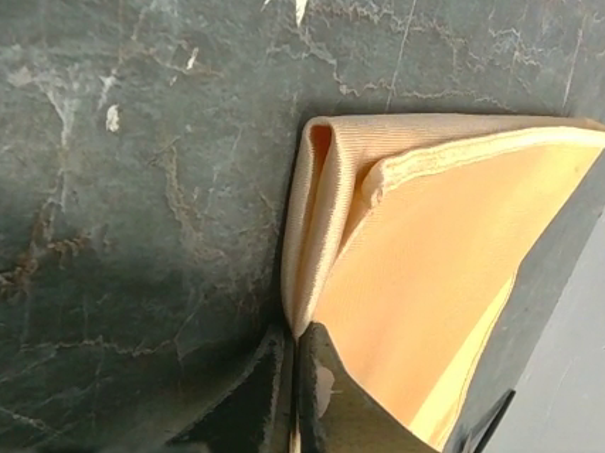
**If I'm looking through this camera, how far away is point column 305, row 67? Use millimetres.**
117 millimetres

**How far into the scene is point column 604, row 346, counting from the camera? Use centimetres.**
61.5 centimetres

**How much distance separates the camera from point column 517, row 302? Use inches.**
17.8 inches

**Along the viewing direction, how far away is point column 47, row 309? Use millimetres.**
89 millimetres

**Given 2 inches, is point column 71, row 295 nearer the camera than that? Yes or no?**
no

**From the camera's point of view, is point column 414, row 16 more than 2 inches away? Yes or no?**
yes

